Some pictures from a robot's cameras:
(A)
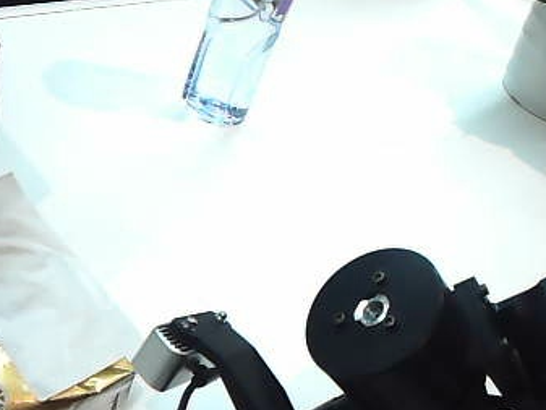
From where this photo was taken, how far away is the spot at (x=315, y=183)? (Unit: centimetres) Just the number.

66.3

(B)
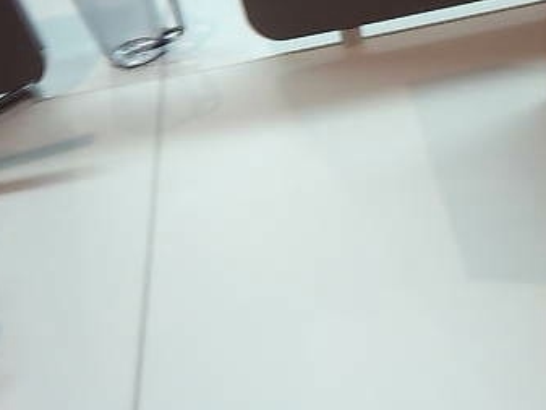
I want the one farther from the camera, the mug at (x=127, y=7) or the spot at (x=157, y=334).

mug at (x=127, y=7)

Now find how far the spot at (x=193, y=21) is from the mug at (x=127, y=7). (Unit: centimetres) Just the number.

12.5

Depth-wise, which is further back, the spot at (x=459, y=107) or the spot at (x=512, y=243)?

spot at (x=459, y=107)

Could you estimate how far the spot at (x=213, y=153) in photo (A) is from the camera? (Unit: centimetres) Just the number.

64.8

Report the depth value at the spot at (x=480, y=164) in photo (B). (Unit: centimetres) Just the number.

59.1

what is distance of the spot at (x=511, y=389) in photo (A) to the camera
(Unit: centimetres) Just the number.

30.4

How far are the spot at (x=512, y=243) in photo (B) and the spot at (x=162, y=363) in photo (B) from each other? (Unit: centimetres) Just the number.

26.1

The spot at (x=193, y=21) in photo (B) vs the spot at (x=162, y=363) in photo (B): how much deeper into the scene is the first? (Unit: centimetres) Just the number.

37.1

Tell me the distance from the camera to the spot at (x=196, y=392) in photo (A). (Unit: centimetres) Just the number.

47.5

